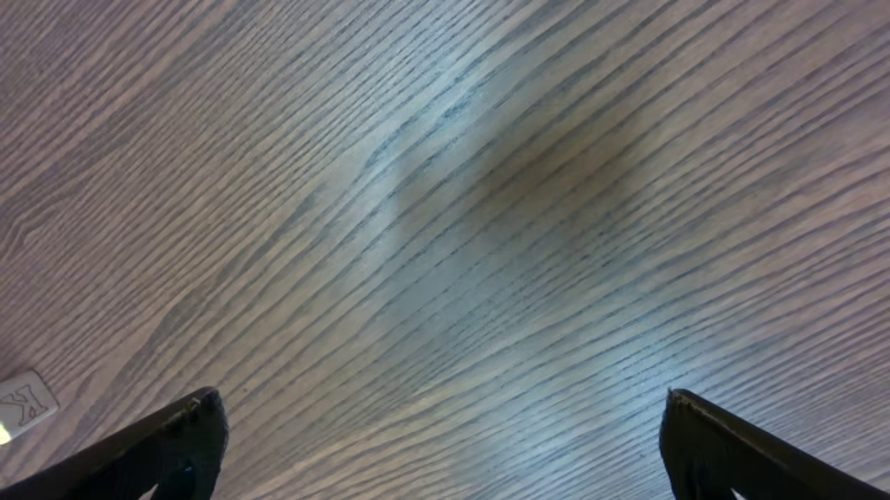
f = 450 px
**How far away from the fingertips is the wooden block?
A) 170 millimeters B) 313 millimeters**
B)

